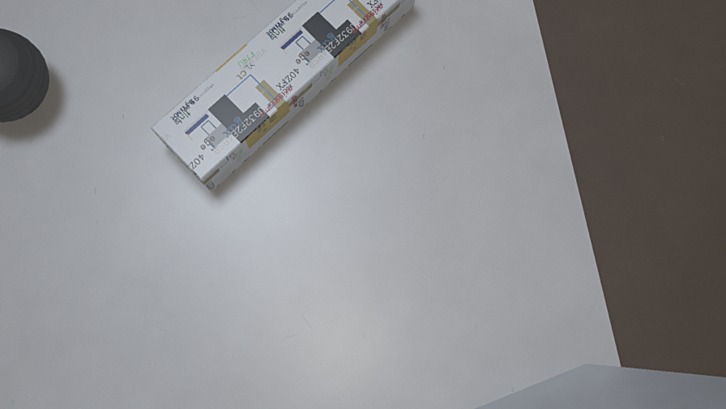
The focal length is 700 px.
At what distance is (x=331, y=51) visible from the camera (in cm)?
43.4

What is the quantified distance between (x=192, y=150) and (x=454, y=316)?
192mm

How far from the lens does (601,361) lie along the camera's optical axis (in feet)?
1.455

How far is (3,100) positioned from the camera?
412 mm

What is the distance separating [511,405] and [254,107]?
0.231m

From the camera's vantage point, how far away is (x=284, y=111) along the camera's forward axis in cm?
44.0

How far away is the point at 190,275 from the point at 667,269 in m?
0.307

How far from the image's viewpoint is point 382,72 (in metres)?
0.473

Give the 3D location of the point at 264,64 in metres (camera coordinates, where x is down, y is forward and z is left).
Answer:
(-0.086, 0.431, 0.060)

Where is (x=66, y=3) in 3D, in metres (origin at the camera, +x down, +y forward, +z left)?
(-0.135, 0.472, 0.199)

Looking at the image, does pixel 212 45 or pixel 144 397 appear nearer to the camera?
pixel 144 397

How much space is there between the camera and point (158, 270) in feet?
1.448

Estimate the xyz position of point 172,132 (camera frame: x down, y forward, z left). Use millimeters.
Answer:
(-43, 420, 114)

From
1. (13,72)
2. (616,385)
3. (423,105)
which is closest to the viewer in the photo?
(616,385)

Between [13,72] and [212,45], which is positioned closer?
[13,72]

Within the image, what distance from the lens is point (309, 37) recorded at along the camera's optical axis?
43.5 cm

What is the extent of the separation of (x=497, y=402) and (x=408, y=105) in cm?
19.7

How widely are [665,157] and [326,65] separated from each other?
236mm

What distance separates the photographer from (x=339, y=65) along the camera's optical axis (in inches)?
17.89

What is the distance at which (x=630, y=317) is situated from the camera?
450 mm

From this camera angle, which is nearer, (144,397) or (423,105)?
(144,397)

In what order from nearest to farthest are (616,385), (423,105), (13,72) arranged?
(616,385), (13,72), (423,105)

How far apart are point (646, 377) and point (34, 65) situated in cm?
38.3
